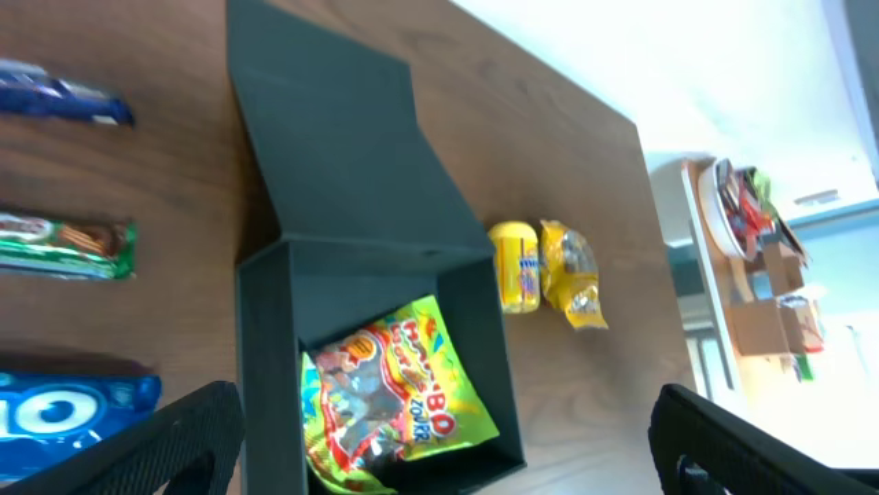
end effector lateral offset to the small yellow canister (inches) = right by 3
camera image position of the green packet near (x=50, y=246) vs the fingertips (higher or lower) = higher
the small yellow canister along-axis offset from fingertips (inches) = 15
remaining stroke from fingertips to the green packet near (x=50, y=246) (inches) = 5
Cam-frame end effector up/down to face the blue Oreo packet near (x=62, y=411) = down
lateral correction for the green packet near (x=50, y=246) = left
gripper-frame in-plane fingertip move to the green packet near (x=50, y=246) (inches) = left by 8, then down by 1
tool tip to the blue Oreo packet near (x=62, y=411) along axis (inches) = 3
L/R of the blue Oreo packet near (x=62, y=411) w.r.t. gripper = left
